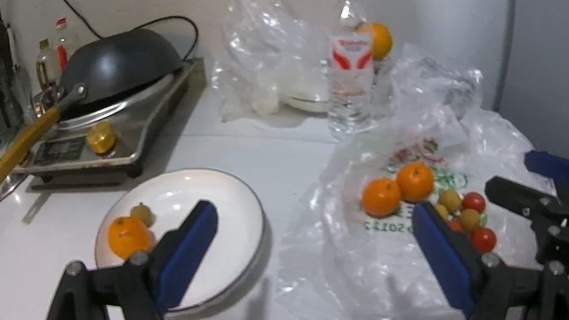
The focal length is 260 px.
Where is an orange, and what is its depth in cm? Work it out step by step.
Location: (380, 200)
Edge pixels: (361, 197), (401, 197)
Apparent size = 401 - 361 = 40 px
Actual size ≈ 4.0 cm
Depth = focal length * actual size / apparent size = 260 * 4.0 / 40 = 26.0 cm
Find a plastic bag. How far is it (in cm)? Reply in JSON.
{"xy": [354, 275], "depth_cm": 19.4}
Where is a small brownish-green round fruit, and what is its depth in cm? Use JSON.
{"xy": [449, 198], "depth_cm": 24.5}
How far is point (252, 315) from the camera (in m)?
0.164
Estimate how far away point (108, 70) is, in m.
0.339
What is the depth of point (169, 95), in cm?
37.0
